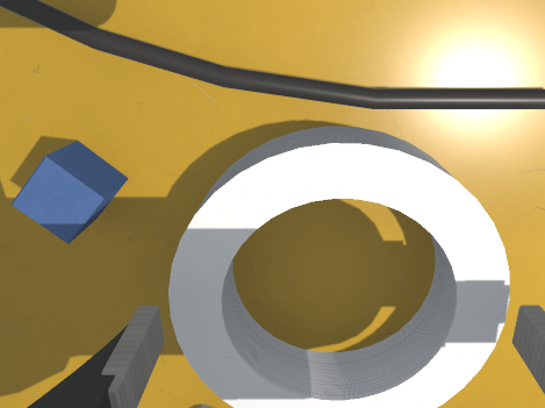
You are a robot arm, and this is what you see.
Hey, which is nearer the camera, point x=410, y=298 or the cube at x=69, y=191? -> The cube at x=69, y=191 sits closer.
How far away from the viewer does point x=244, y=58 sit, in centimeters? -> It's 13.6 centimeters away.
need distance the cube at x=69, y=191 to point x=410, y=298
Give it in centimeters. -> Best guess: 12.5 centimeters.
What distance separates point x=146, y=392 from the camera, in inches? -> Roughly 7.5 inches.
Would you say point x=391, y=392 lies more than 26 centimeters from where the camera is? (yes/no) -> no
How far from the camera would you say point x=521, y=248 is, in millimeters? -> 154 millimeters, roughly.
